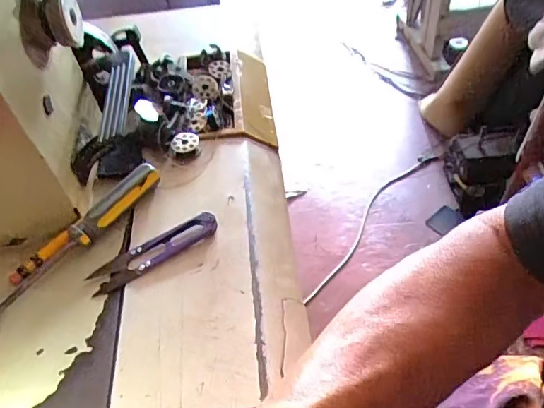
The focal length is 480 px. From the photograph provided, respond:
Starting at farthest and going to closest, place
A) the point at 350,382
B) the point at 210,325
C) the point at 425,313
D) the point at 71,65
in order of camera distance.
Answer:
the point at 71,65 > the point at 210,325 > the point at 425,313 > the point at 350,382

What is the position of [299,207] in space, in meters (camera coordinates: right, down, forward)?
(0.078, 0.009, 1.380)

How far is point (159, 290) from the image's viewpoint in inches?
13.46

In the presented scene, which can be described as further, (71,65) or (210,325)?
(71,65)

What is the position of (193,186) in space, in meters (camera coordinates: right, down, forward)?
(-0.066, -0.015, 0.407)

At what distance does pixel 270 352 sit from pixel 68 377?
12.9 cm

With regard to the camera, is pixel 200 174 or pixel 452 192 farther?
pixel 452 192

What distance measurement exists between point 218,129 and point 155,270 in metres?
0.159

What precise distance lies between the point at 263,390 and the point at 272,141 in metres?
0.249

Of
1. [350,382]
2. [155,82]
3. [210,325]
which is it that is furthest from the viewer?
[155,82]

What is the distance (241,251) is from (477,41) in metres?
1.200

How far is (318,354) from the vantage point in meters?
0.243

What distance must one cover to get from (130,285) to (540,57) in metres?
0.876

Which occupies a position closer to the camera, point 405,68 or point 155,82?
point 155,82

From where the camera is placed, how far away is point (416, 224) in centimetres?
135.0

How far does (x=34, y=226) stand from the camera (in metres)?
0.378

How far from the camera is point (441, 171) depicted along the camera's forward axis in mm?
1401

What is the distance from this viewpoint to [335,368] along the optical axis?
23.4cm

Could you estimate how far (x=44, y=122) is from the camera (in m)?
0.347

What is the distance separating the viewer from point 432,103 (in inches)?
60.43

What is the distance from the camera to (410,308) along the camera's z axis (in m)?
0.255

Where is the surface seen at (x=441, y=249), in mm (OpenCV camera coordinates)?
(98, 26, 277)

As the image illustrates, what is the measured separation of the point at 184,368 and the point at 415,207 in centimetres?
116.3
